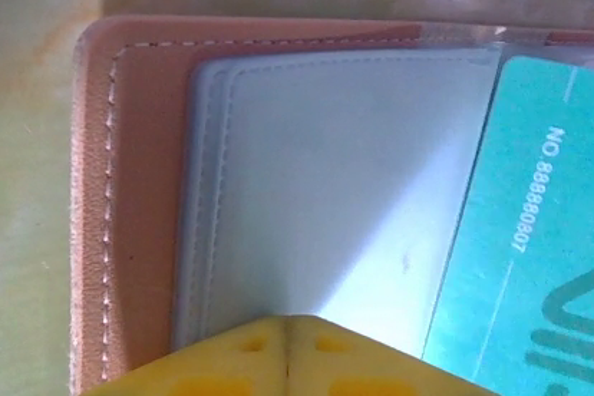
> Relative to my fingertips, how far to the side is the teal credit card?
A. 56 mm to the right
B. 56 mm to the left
A
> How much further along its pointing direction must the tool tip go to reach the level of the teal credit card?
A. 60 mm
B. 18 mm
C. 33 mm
B
